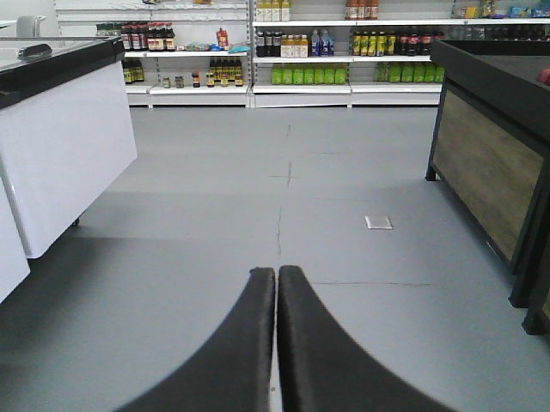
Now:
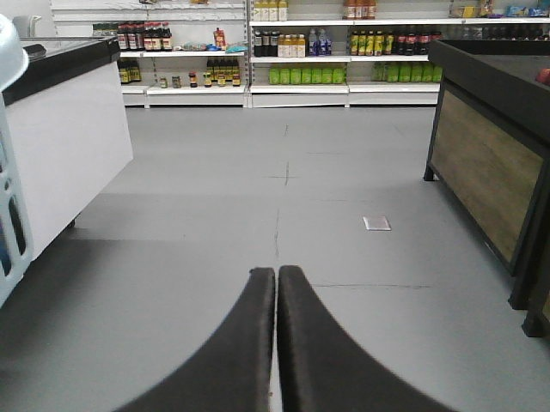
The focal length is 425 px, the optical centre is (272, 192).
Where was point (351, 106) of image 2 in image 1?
[353, 107]
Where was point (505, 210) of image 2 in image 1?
[506, 209]
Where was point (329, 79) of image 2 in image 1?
[332, 79]
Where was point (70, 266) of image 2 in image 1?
[75, 263]
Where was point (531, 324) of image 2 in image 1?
[531, 322]
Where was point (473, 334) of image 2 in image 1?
[474, 332]
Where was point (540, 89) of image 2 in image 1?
[541, 89]
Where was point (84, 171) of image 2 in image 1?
[89, 169]
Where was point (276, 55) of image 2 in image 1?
[279, 55]
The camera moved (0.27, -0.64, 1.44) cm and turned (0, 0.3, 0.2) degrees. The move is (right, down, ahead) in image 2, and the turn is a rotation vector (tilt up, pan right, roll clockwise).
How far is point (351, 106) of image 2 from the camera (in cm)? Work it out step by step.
Same point in image 1: (353, 107)
Lens distortion: small
Without the rotation = (353, 107) rotated by (0, -0.3, -0.2) degrees = (350, 107)
Shift in x = 350 - 351 = -1 px, too small to triangulate
Estimated depth ~ 392.0 cm
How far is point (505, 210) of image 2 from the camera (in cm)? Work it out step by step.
Same point in image 1: (506, 209)
Lens distortion: small
Without the rotation = (506, 209) rotated by (0, -0.3, -0.2) degrees = (503, 208)
Shift in x = 503 - 505 = -2 px, too small to triangulate
Estimated depth ~ 152.6 cm
